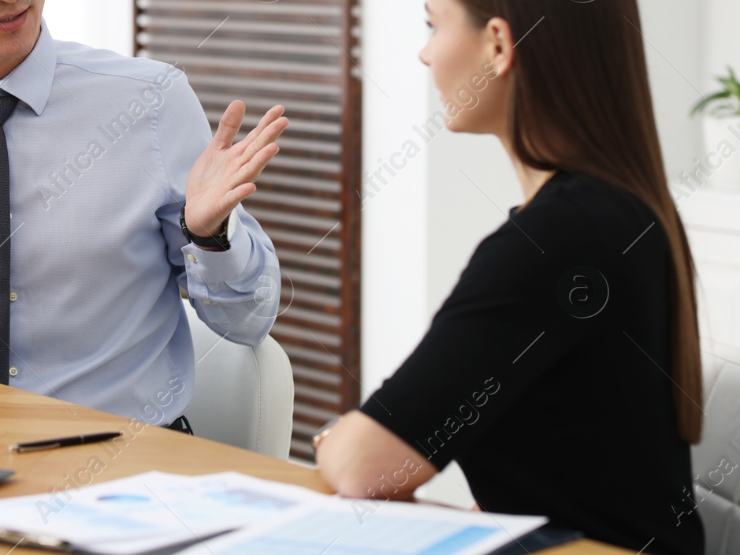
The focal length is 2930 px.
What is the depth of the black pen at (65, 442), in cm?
294.0
